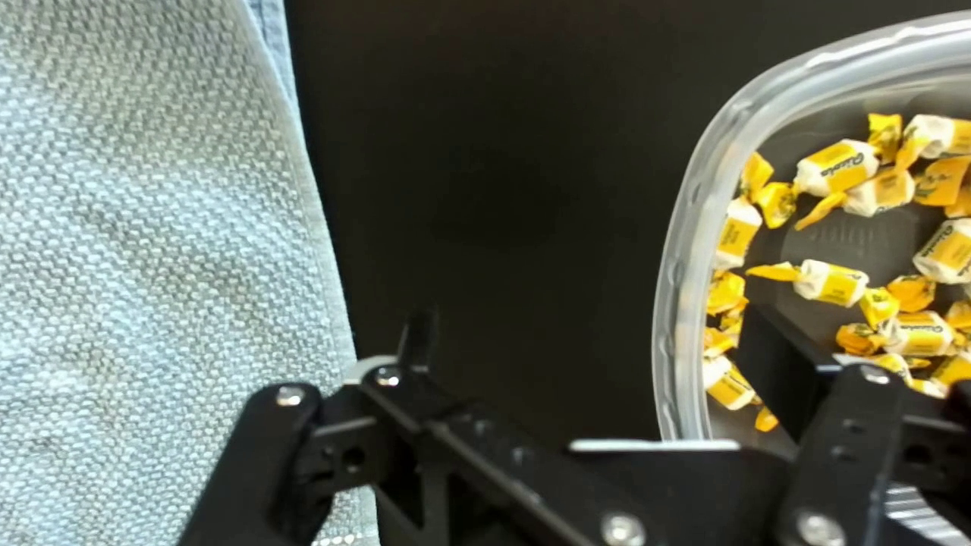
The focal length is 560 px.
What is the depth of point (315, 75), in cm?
19.5
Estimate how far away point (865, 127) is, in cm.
20.3
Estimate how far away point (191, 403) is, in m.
0.225
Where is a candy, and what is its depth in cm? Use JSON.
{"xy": [831, 283], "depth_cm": 21.4}
